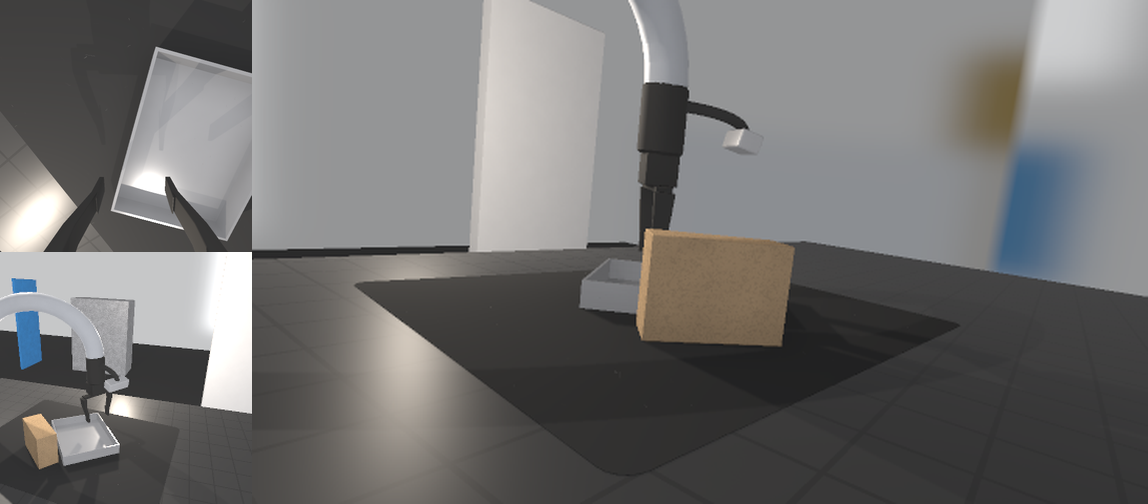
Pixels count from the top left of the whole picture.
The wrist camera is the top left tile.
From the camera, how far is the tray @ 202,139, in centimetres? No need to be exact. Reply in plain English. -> The tray @ 202,139 sits 17 centimetres from the camera.
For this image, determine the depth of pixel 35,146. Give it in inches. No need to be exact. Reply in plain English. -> The distance between the lens and pixel 35,146 is 8 inches.
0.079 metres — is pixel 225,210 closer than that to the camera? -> Nope.
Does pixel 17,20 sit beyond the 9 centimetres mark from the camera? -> Yep.
